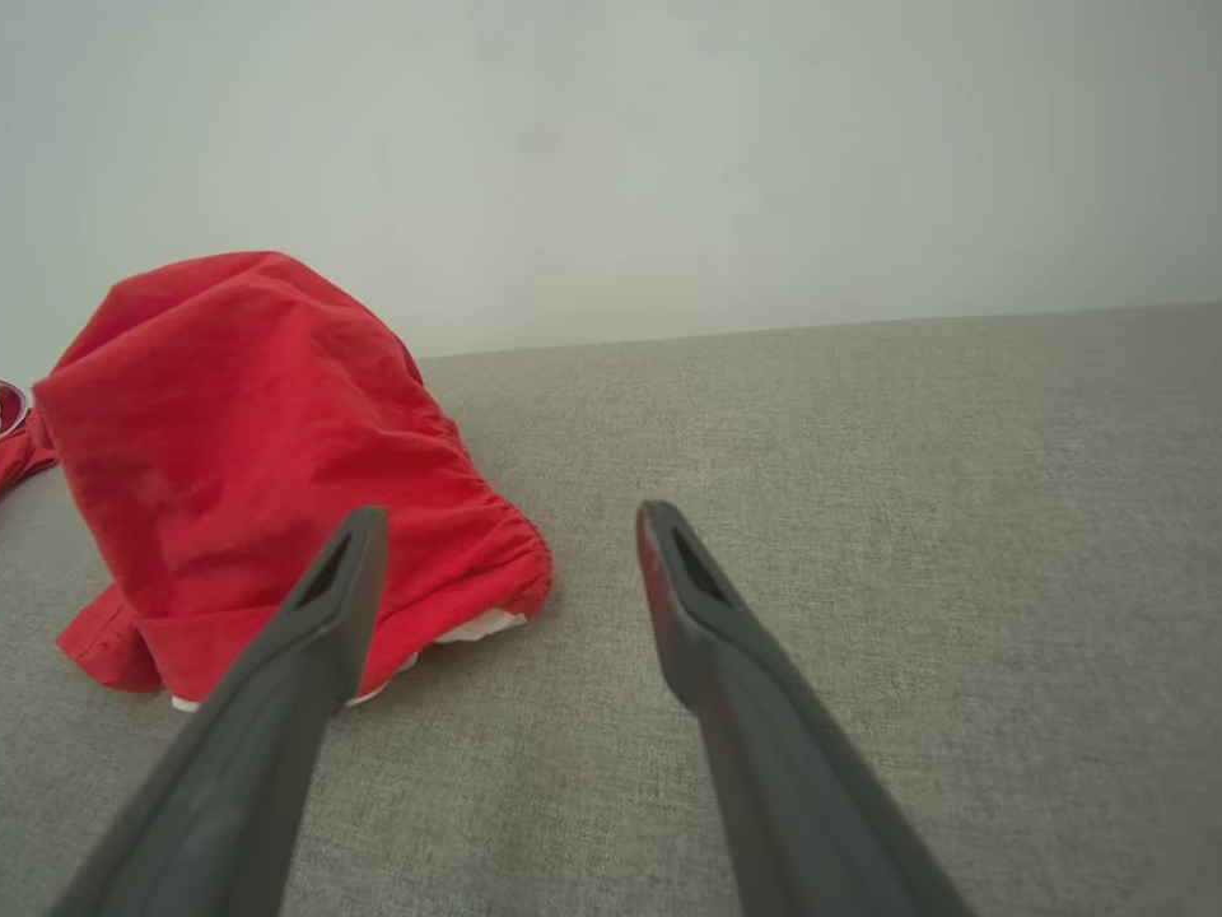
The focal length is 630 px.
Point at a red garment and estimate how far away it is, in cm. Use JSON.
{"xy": [243, 412], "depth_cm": 18.5}
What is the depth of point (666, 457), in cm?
27.0
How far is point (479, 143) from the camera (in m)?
0.508
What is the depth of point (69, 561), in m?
0.302
